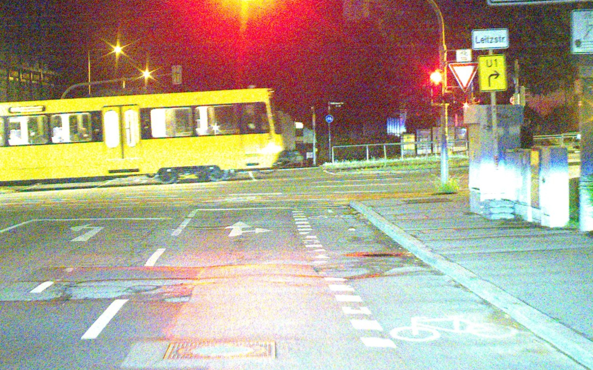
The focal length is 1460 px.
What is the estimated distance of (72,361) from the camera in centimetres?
1018

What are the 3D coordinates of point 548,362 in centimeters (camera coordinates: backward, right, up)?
(-1008, 174, -122)

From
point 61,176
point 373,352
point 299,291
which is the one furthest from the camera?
point 61,176

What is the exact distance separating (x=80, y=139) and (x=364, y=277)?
40.2 m

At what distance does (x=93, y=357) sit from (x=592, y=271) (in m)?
6.33

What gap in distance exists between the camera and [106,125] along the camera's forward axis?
55402 mm

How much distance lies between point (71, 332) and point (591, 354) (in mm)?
4363

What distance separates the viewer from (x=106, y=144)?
55.5 meters

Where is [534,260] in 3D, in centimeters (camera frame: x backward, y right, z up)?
(-1630, 266, -84)

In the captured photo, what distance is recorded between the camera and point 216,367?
1000cm

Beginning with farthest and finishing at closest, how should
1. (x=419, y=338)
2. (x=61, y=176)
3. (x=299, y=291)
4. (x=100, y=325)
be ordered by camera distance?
(x=61, y=176), (x=299, y=291), (x=100, y=325), (x=419, y=338)

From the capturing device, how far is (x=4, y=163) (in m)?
55.9

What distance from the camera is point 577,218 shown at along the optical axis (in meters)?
21.2

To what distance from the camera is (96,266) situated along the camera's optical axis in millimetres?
18024

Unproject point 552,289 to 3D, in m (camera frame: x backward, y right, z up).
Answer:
(-13.53, 2.38, -0.97)

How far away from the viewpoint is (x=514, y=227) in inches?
852

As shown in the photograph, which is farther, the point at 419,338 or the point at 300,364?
the point at 419,338

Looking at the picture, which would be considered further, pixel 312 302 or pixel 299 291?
pixel 299 291

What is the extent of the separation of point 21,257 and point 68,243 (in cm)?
272

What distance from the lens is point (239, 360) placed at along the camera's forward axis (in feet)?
33.2

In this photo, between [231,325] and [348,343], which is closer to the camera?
[348,343]

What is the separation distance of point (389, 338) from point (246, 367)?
1.85 m

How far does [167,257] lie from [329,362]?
9440mm
